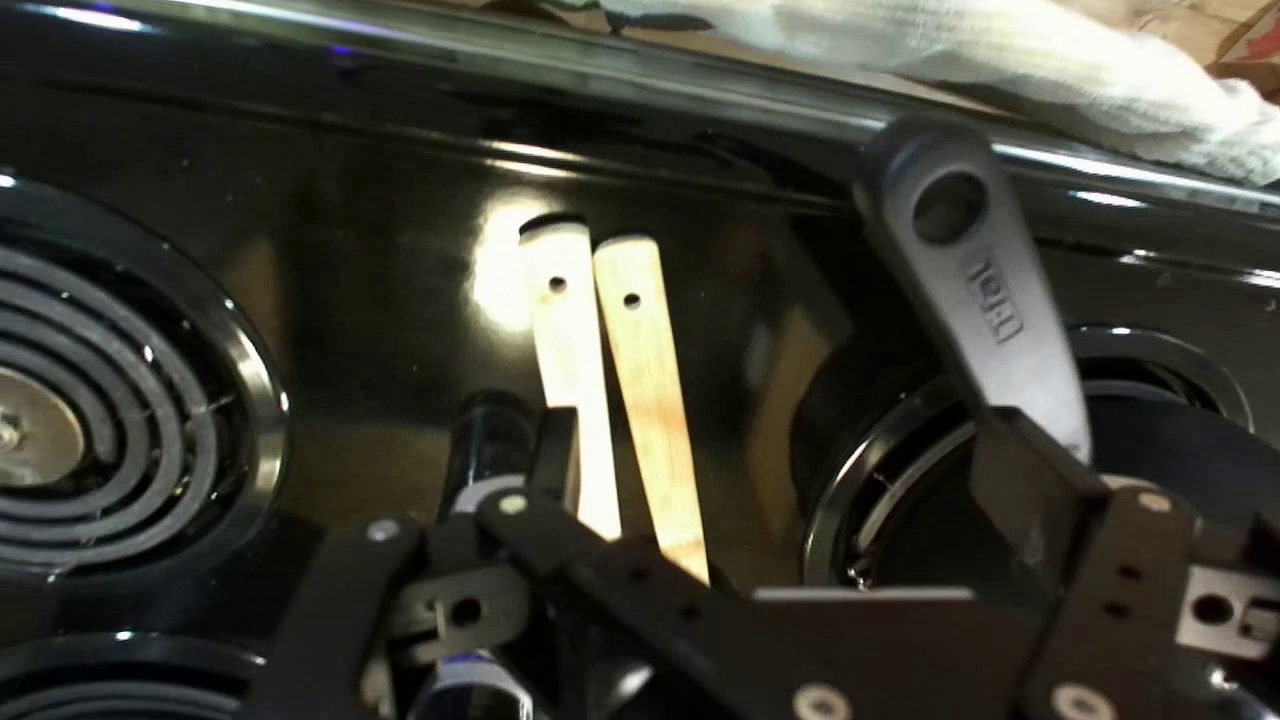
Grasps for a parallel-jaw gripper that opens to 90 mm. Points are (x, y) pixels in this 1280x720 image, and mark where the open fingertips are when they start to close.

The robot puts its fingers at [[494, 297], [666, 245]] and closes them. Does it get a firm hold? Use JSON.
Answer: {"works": false, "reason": "slips"}

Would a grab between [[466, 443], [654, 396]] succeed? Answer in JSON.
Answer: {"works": false, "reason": "finger_hits_object"}

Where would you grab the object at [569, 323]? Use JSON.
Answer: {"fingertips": [[567, 421], [706, 394]]}

